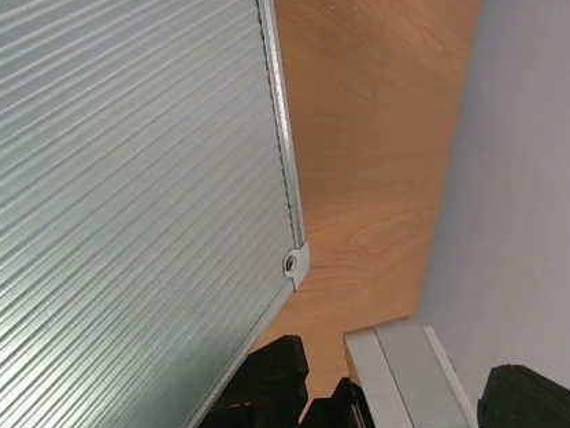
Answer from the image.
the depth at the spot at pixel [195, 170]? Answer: 15.9 cm
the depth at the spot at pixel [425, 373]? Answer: 15.0 cm
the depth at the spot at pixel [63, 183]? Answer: 11.9 cm
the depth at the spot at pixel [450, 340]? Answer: 77.6 cm
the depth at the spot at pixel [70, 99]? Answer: 11.8 cm
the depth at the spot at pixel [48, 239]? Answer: 11.7 cm
